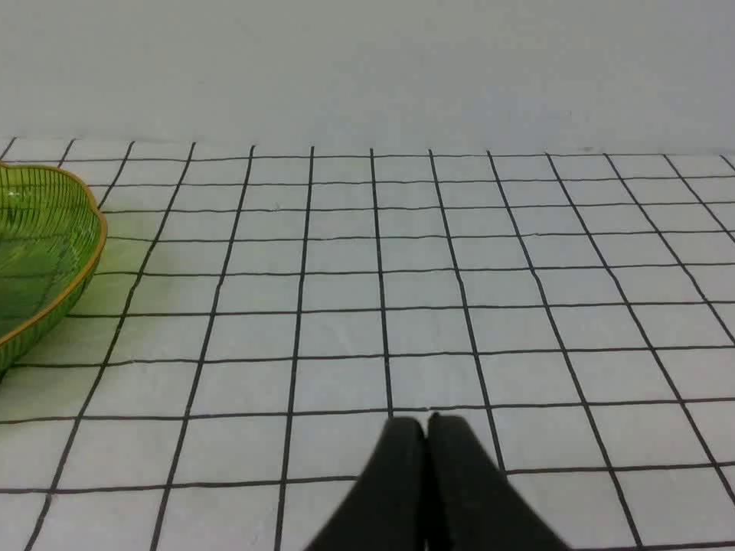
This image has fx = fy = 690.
Q: Please determine how far apart the point at (142,317) and the plate @ (21,229) are.
A: 12.3 centimetres
Q: So how far away from us is the point at (72,403) in this picture?
A: 38.5 centimetres
Q: Relative to the camera, is the plate @ (21,229) nearer than the point at (483,409)?
A: no
Q: What is the Euclidean distance between the point at (418,378) and the point at (101,371)?
A: 18.1 centimetres
Q: Compute the depth of the point at (101,371) in camera coordinates.
A: 40.5 centimetres
Q: What depth would a depth sensor at the camera report for the point at (723,101)?
A: 61.2 centimetres
Q: Quick sanity check: the point at (142,317) more than 110 centimetres out from the camera?
A: no
